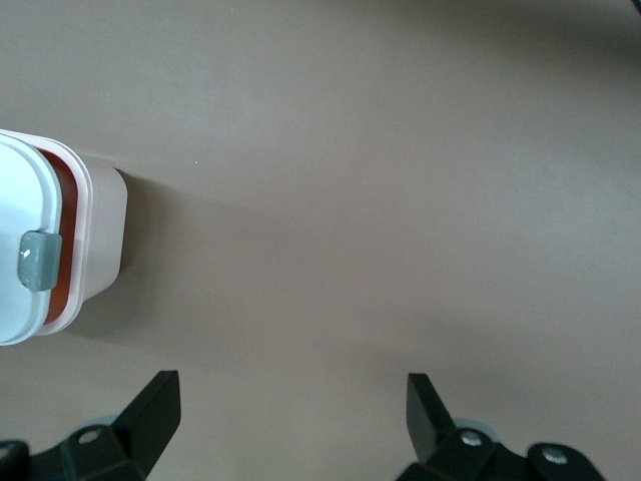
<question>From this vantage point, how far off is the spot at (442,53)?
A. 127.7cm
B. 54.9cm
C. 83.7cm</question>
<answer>B</answer>
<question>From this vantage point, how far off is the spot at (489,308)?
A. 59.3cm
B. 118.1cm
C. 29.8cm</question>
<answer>A</answer>
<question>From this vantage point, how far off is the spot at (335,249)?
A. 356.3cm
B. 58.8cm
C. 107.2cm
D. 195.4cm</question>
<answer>B</answer>
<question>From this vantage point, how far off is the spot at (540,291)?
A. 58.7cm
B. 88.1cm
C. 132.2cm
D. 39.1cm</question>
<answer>A</answer>
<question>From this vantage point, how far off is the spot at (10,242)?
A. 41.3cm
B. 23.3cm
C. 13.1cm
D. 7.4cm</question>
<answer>A</answer>
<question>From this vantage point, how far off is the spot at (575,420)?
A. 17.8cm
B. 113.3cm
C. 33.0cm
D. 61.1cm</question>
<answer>D</answer>
